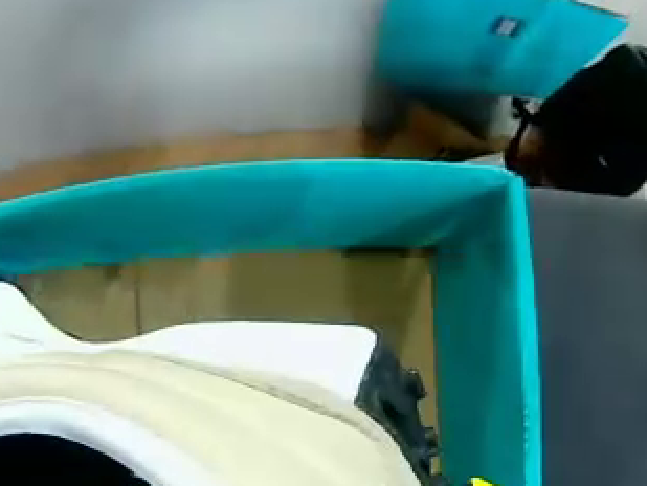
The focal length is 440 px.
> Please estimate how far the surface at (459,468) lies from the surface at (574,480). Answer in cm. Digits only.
12.8
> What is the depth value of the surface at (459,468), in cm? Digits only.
23.3
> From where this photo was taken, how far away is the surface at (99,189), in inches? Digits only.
6.8
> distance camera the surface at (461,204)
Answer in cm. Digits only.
20.6
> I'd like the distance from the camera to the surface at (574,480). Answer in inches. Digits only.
10.5
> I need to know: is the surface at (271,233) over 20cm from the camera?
yes
